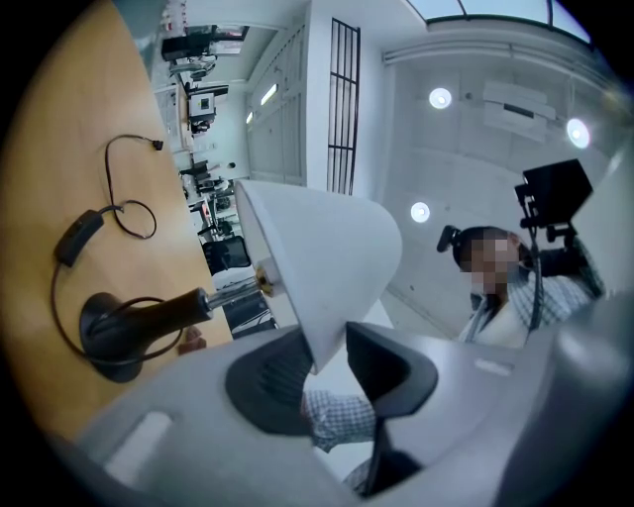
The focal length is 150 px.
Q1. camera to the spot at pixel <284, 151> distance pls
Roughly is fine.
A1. 306 cm.

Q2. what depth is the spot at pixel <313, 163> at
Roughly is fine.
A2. 252 cm.

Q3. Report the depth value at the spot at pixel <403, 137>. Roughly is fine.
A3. 276 cm.

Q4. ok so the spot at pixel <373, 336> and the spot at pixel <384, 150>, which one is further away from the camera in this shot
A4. The spot at pixel <384, 150>.

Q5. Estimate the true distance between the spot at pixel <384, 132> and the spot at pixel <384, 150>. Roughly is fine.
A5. 47 cm.

